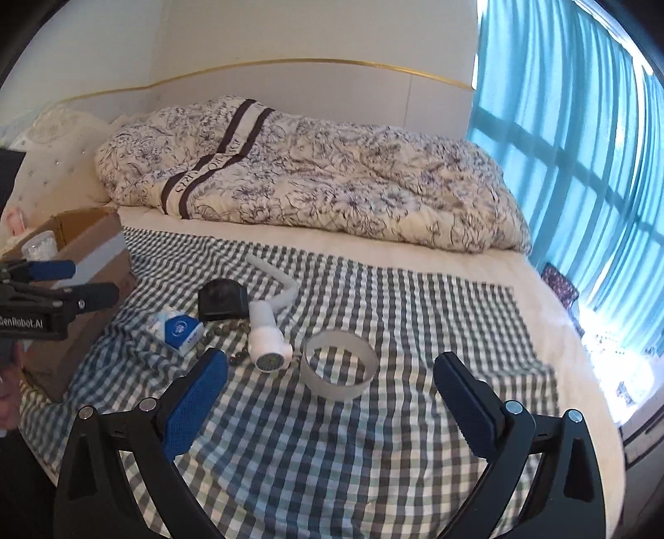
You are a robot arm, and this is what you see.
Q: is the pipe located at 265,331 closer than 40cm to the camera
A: yes
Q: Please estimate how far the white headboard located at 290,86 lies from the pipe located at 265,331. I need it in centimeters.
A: roughly 131.5cm
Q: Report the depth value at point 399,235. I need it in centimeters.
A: roughly 54.9cm
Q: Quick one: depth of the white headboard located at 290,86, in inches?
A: roughly 41.1in
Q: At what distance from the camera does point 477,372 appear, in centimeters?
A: roughly 27.9cm
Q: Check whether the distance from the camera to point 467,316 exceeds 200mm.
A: yes
